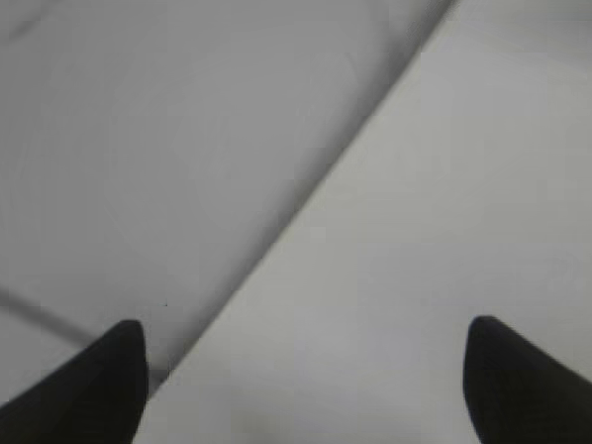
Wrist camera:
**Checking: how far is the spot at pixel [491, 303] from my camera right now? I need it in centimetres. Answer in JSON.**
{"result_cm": 30.5}

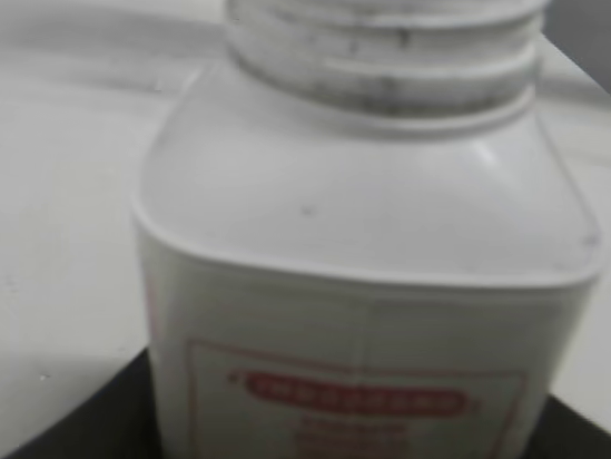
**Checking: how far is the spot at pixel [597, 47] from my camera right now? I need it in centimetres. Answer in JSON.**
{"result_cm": 62.4}

